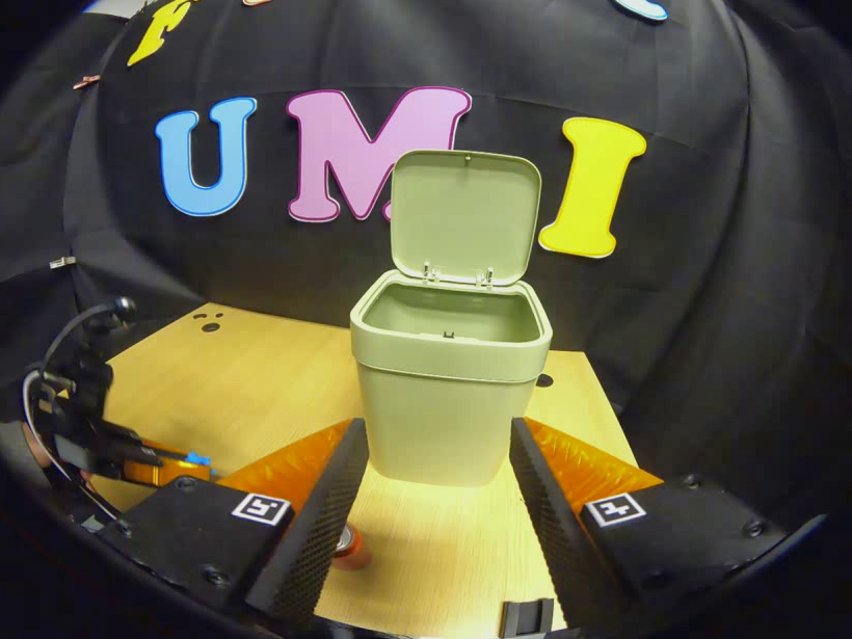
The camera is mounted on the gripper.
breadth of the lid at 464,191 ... 195 millimetres
